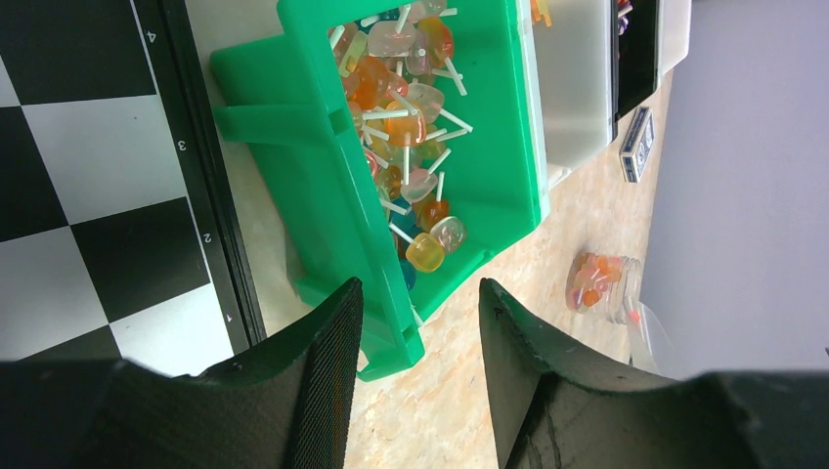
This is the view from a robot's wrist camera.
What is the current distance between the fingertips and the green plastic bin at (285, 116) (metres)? 0.073
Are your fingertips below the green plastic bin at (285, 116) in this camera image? yes
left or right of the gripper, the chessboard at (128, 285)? left
